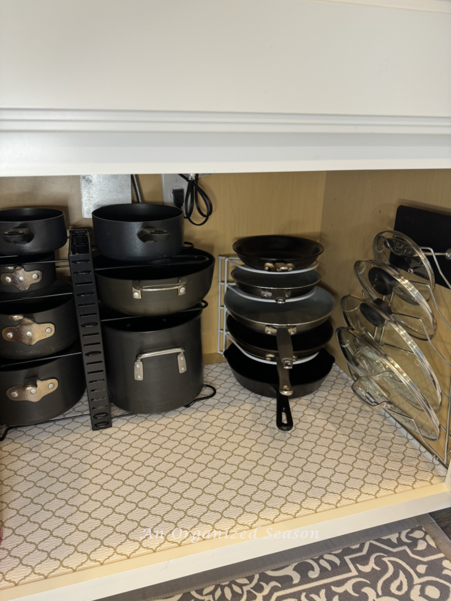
How long do you think the glass lid with metal rim seen at x=393, y=343 is? Round it.
Around 0.3m

